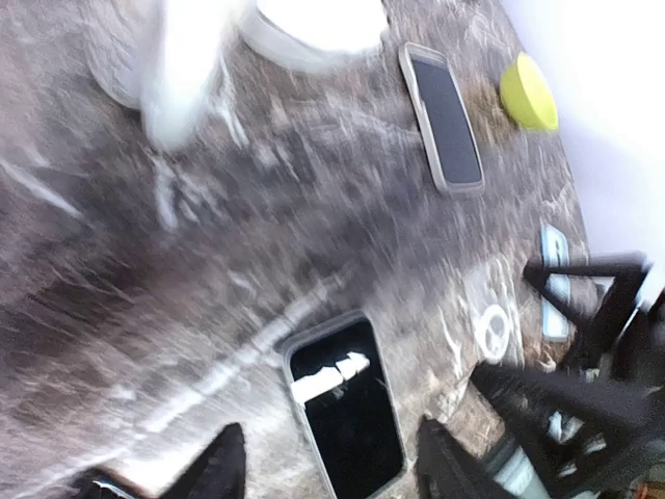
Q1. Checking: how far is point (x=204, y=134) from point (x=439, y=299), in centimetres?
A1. 22.7 centimetres

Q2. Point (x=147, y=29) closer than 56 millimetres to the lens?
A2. no

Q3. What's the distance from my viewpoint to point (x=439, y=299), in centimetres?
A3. 29.7 centimetres

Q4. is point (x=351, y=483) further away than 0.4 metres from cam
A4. no

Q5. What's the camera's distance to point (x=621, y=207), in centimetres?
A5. 53.4 centimetres

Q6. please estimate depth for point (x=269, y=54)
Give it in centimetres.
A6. 22.8 centimetres

